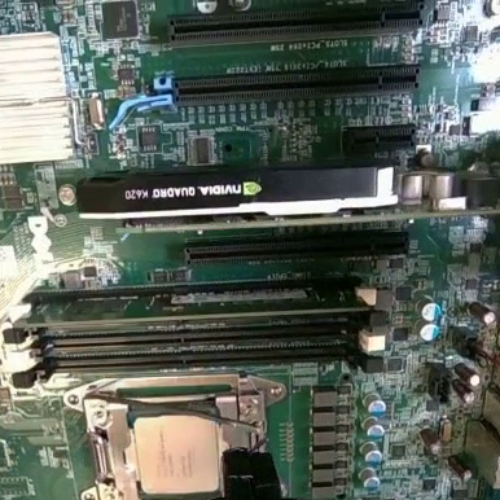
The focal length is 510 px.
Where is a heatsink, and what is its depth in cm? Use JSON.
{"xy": [5, 87], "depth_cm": 18.6}
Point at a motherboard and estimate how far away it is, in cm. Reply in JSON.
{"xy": [62, 381], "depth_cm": 23.7}
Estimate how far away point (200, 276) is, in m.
0.219
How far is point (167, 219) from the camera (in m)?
0.142
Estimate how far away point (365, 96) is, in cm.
19.4
